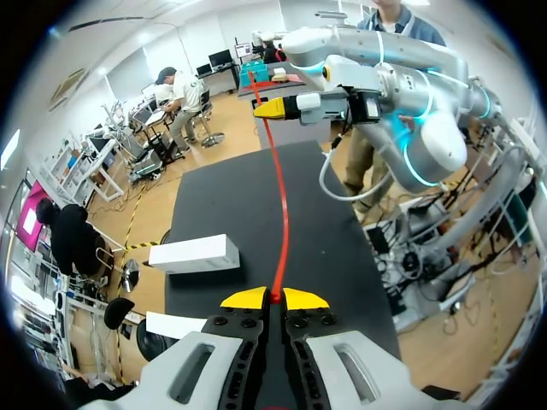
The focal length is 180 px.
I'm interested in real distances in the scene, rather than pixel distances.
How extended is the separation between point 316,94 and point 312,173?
503 millimetres

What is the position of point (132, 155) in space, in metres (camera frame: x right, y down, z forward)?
(-2.149, -0.832, 1.937)

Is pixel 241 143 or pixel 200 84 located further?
pixel 241 143

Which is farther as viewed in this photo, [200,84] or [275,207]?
[200,84]

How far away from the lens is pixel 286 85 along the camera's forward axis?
1.38 meters

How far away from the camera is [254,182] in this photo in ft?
2.32

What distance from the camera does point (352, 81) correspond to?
181 millimetres

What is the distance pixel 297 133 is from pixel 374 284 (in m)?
1.71

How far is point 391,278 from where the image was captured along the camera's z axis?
95.0 cm

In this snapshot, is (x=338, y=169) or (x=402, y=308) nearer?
(x=402, y=308)

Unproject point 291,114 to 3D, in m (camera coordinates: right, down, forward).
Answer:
(0.018, -0.131, 0.218)

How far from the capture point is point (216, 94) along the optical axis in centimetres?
394.3

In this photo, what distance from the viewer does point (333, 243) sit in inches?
20.50

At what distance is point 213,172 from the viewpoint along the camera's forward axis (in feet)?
2.58

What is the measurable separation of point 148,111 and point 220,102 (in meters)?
2.15

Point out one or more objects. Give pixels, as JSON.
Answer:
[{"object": "tape", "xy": [285, 218]}]

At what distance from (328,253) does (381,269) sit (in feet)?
2.55

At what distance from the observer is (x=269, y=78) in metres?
1.54
